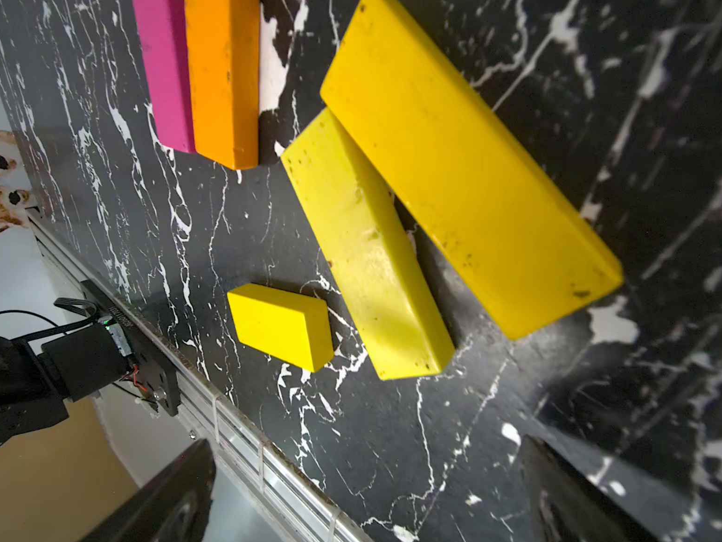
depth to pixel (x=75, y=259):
0.413 m
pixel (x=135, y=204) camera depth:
0.244 m
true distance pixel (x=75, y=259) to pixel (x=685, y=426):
0.563 m
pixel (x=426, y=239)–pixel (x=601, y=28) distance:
0.064 m
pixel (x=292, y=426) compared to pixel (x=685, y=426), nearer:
Pixel (x=685, y=426)
